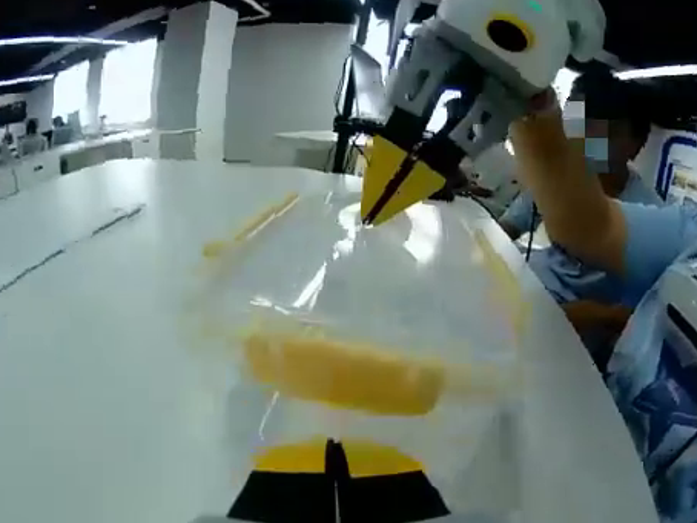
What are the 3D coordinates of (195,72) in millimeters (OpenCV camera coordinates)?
(-1854, -2414, 3250)

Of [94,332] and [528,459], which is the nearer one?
[528,459]

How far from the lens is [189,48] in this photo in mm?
3155

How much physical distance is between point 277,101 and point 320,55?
2.976 feet

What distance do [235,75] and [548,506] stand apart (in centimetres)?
511.8

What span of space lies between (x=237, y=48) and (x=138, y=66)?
1.608 m

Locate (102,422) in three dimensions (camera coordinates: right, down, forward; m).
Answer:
(-0.131, 0.083, 0.119)

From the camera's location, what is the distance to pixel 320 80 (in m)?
4.007

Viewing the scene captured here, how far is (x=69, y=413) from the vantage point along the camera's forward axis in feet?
0.379

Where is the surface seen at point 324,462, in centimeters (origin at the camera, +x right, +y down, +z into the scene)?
(-0.7, 6.1, 8.5)

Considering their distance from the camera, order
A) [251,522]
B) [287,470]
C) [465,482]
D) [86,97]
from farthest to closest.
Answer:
1. [86,97]
2. [465,482]
3. [287,470]
4. [251,522]

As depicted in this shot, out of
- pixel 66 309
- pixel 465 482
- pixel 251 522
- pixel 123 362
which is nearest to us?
pixel 251 522

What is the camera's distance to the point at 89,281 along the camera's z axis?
0.232 metres

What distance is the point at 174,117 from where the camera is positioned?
3.433 meters

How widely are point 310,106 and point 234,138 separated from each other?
3.887 ft

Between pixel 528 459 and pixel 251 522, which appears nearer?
pixel 251 522

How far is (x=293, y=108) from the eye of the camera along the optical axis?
4125mm

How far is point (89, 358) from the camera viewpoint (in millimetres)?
156

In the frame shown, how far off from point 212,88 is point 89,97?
8.427 feet

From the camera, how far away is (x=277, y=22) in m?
3.585

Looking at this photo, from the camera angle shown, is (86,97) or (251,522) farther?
(86,97)

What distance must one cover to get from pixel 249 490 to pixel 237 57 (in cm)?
515.9

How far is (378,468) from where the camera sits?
0.081 m
